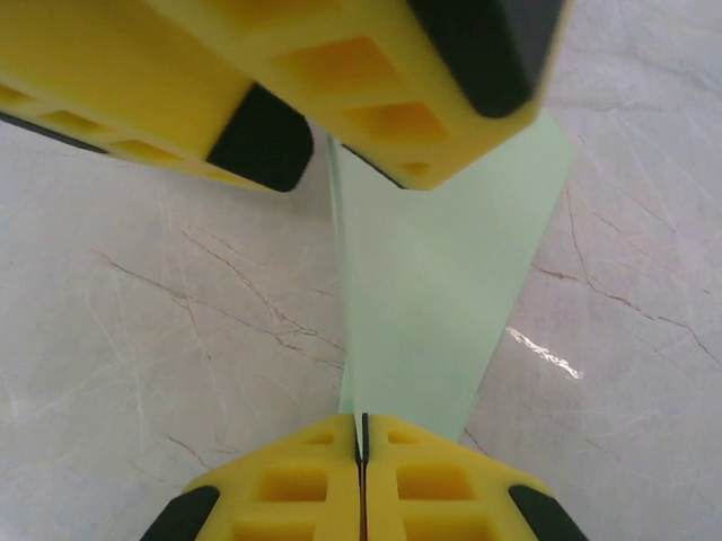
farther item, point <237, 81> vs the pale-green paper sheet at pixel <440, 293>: pale-green paper sheet at pixel <440, 293>
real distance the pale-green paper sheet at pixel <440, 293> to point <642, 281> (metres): 0.072
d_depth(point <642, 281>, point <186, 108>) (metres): 0.076
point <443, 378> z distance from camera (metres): 0.124
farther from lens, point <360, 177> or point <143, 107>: point <360, 177>
